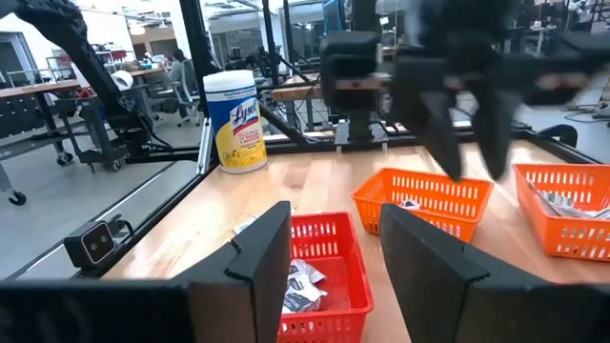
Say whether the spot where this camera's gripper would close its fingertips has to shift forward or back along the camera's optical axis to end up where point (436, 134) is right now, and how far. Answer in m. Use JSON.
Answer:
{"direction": "forward", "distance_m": 0.094}

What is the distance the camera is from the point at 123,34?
385.3cm

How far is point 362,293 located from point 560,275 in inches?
9.14

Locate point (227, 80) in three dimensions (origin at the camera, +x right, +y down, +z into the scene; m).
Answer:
(-0.165, -0.193, 0.642)

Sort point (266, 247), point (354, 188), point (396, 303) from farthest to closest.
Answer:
point (354, 188) > point (396, 303) > point (266, 247)

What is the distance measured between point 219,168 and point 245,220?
0.303 meters

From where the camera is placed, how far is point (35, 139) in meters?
2.996

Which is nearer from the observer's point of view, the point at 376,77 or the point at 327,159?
the point at 376,77

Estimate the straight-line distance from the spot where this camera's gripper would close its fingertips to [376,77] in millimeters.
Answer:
172

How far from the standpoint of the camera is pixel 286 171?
711 millimetres

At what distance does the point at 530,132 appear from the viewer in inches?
29.69

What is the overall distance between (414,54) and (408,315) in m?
0.189

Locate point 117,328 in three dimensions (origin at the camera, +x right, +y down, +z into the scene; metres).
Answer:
(-0.022, 0.018, 0.036)

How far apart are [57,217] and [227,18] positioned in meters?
2.592

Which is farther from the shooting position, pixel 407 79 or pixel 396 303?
pixel 396 303

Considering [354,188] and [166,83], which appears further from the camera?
[166,83]

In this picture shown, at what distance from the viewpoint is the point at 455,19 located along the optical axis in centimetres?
21.4

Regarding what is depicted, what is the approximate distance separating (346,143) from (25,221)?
8.269 feet

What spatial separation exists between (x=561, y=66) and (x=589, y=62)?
0.016 metres

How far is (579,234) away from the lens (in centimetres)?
33.1

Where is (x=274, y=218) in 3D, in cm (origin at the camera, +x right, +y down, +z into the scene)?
(-0.9, 1.4, 9.1)

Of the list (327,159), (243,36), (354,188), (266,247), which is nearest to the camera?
(266,247)

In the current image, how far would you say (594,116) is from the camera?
294.9 centimetres

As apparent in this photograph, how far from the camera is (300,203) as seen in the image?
21.80 inches

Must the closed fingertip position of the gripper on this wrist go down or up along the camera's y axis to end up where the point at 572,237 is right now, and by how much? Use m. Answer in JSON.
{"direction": "down", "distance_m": 0.053}

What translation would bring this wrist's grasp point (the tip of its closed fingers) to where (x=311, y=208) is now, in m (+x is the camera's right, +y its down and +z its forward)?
(-0.002, 0.042, 0.421)

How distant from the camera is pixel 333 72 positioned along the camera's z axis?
9.46 inches
